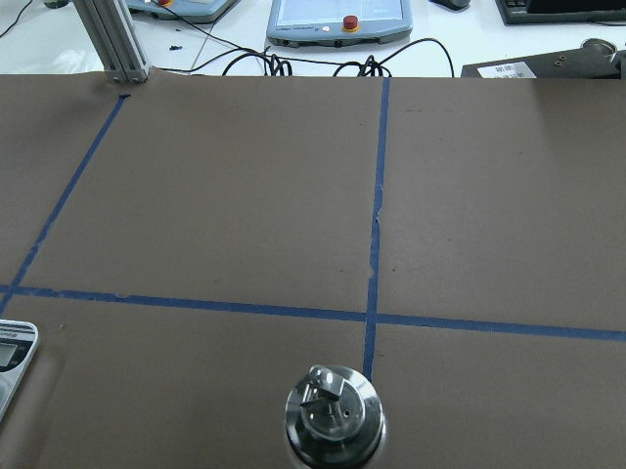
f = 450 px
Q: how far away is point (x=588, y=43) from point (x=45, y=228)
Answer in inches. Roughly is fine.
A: ~35 in.
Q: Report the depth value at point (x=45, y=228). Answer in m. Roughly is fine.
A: ~0.55 m.
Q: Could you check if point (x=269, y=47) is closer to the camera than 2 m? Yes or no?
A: Yes.
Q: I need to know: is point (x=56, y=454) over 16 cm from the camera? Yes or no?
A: Yes.
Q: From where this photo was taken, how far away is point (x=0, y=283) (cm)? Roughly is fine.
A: ~50 cm.
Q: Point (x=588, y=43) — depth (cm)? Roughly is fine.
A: ~78 cm.
